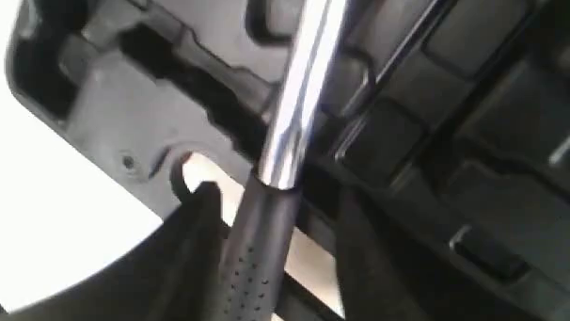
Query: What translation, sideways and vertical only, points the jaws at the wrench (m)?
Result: Left 0.006 m, down 0.015 m.
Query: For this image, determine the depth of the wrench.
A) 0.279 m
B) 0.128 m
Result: B) 0.128 m
